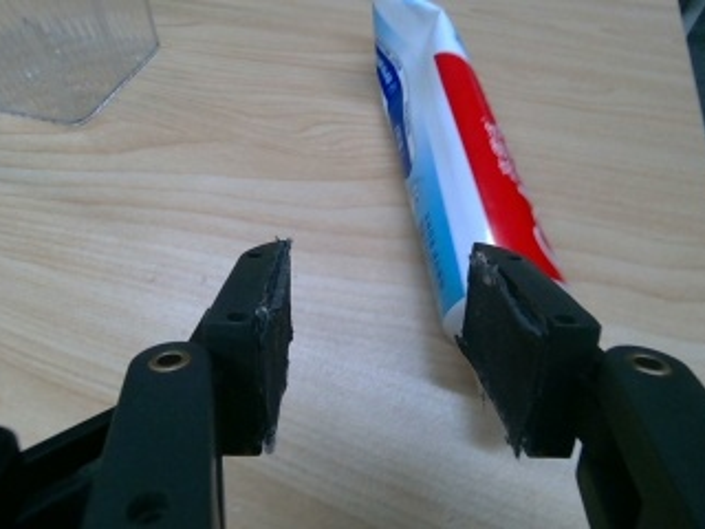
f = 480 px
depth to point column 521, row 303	84 mm
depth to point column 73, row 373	152 mm
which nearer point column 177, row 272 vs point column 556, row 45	point column 177, row 272
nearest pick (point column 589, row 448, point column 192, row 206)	point column 589, row 448
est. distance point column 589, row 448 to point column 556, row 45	260 mm
